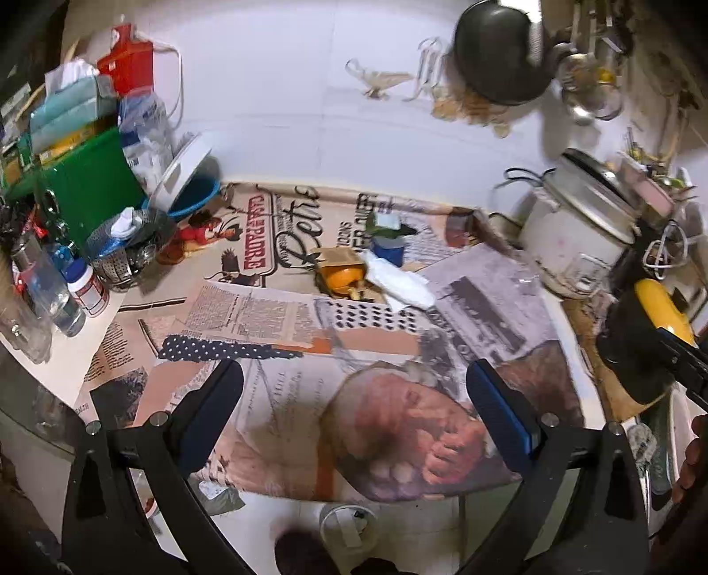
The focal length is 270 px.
Between the spot at (360, 285) and the spot at (234, 319), the one closer to the camera is the spot at (234, 319).
When the spot at (176, 140) and the spot at (290, 298) are compared by distance to the camera, the closer is the spot at (290, 298).
From the viewpoint, the spot at (473, 165) is farther than the spot at (193, 317) by approximately 18 cm.
